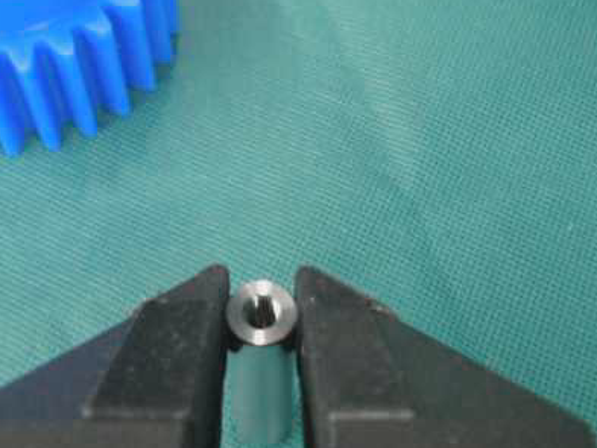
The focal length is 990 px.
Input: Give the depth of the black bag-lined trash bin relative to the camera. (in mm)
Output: Not found.
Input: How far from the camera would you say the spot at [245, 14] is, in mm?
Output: 254
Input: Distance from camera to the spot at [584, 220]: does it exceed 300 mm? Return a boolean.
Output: False
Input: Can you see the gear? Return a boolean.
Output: True
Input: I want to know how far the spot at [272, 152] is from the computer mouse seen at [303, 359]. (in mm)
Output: No computer mouse in this image.
